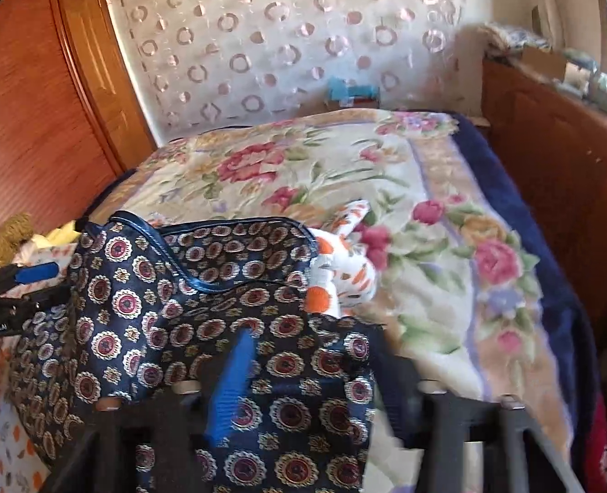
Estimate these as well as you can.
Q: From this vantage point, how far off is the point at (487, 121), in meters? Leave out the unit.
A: 1.324
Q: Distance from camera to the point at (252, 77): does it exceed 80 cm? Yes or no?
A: Yes
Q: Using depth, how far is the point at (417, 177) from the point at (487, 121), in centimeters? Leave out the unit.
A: 116.2
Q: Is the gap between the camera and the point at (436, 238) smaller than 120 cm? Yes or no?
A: Yes
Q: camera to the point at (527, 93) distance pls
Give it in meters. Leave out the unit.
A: 0.856
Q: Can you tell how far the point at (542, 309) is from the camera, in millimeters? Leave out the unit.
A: 362
